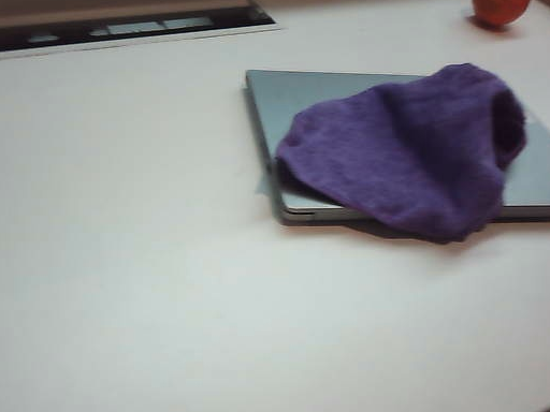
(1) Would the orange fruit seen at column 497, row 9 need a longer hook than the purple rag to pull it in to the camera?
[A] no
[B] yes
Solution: B
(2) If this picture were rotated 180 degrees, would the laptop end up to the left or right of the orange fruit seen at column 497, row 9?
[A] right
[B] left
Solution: A
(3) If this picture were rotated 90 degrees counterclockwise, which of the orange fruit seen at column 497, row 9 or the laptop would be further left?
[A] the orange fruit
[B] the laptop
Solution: A
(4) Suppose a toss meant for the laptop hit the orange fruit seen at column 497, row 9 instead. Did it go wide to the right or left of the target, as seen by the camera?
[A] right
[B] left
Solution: A
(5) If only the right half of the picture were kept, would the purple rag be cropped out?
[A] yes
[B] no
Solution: B
